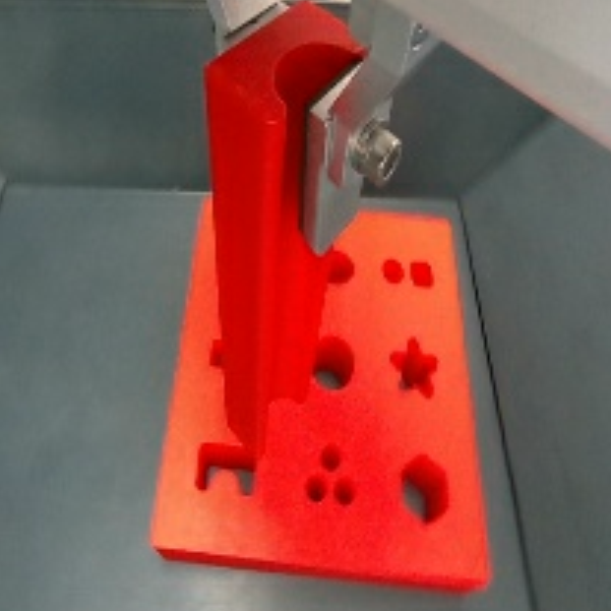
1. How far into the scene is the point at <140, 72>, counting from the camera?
0.413 m
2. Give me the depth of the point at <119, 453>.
0.379 m
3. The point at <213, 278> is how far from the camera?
0.391 m
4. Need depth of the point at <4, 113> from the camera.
0.428 m
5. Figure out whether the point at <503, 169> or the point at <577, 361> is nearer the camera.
the point at <577, 361>
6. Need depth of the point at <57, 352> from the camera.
0.407 m
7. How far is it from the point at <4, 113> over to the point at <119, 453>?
0.280 m
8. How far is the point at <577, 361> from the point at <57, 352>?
0.443 m
